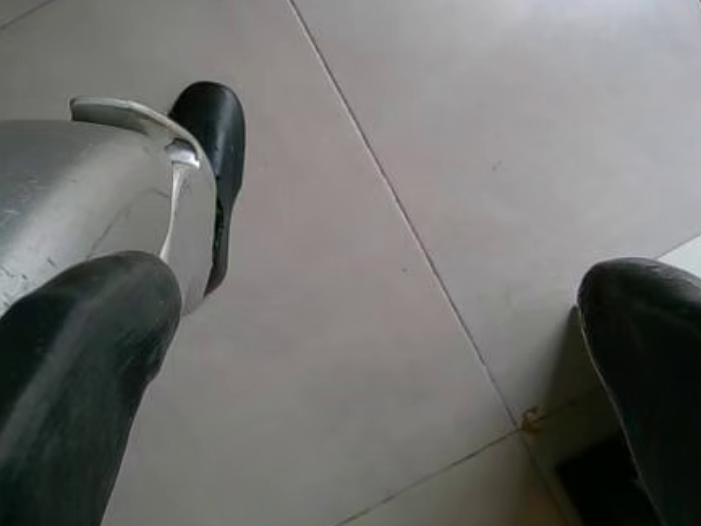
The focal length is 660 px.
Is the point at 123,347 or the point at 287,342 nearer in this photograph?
the point at 123,347

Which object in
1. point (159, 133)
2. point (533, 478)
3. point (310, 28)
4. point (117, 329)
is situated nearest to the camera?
point (117, 329)

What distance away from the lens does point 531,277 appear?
0.672 metres

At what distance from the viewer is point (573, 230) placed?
26.23 inches

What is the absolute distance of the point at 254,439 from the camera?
0.676 m

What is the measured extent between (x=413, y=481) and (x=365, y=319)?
0.592 ft

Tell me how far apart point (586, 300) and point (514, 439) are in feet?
2.083

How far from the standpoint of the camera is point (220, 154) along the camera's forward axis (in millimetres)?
587

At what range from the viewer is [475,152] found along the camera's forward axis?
64.5cm

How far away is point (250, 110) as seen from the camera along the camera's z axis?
621 mm

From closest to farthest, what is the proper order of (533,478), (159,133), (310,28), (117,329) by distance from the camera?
(117,329), (159,133), (310,28), (533,478)

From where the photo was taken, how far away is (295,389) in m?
0.671

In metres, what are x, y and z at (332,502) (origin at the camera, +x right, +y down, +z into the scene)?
(-0.019, 0.247, 0.696)

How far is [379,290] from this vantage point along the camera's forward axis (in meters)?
0.661

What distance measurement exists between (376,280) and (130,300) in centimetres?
57.7

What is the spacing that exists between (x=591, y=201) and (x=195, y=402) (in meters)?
0.445

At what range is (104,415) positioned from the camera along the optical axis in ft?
0.247

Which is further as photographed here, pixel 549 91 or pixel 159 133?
pixel 549 91

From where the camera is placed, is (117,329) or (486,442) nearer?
(117,329)

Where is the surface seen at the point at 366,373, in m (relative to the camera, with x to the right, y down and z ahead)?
(0.016, 0.111, 0.674)

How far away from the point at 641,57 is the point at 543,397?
35.4 centimetres

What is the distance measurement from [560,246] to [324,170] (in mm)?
250

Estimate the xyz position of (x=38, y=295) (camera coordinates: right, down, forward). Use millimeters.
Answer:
(-36, 4, 75)
